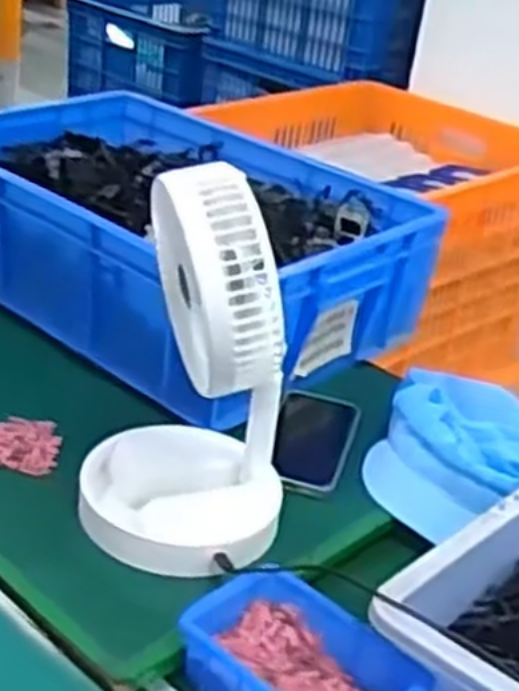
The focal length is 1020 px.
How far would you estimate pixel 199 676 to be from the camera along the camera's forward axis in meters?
0.669

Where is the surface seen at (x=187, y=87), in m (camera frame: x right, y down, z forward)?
(-0.155, -0.550, 2.185)

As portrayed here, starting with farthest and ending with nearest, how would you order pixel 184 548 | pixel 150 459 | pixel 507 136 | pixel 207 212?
1. pixel 507 136
2. pixel 150 459
3. pixel 184 548
4. pixel 207 212

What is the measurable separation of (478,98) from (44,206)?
1.191 meters

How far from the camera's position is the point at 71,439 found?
93.4cm

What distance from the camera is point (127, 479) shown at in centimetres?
82.1

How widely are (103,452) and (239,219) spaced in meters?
0.270

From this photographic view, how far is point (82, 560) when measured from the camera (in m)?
0.752

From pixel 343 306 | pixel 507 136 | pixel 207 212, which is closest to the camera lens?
pixel 207 212

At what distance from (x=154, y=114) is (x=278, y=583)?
2.507 ft

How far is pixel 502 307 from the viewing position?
178.0cm

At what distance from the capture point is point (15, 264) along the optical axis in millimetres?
1014

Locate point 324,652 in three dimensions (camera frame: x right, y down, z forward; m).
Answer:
(0.046, 0.215, 0.713)

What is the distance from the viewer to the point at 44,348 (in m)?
1.031

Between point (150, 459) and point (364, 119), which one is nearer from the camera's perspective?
point (150, 459)

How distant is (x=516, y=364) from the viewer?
6.050 feet

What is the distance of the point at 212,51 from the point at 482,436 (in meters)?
1.313

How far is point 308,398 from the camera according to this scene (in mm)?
1018

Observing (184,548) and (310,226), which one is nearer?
(184,548)

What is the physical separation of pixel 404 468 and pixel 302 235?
304 millimetres

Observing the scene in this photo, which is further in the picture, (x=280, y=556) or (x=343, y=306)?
(x=343, y=306)

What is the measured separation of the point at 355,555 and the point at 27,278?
43.4cm

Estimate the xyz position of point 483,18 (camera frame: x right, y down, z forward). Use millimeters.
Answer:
(391, -575, 1854)
